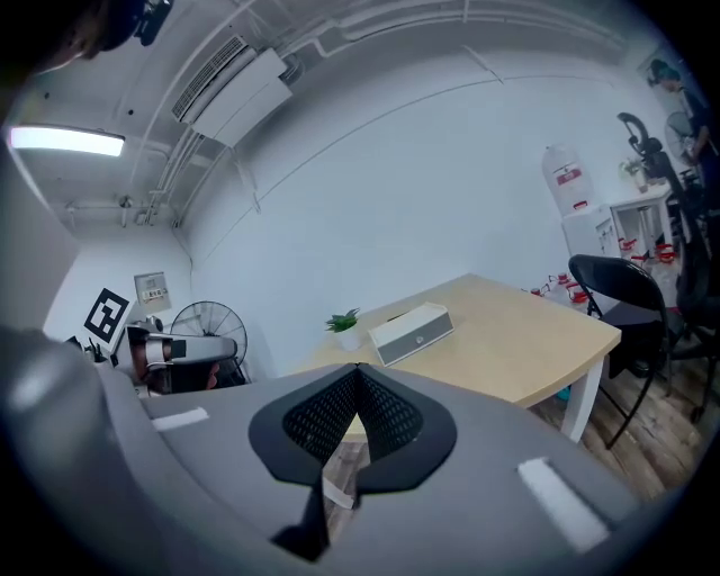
Input: How far are the surface at (487, 169) and the surface at (420, 206) from each other (cm)?
Output: 56.6 cm
Input: please estimate depth for the surface at (440, 236)
Use cm.
Output: 106.5 cm
Input: Where along the depth axis is the surface at (424, 246), counting from the camera (cm)?
Output: 111.0 cm
Input: Distance from camera: which is greater, the surface at (302, 225) or the surface at (420, 206)?
Output: the surface at (302, 225)
Input: Does the surface at (408, 209) appear deeper in the image than the surface at (338, 261)? (Y/N)
Output: N
Input: Let me know the depth of the surface at (487, 169). Use cm.
Output: 87.0 cm
Input: Between the surface at (338, 261) and the surface at (424, 246), how far is it (cm)?
Output: 66.3 cm
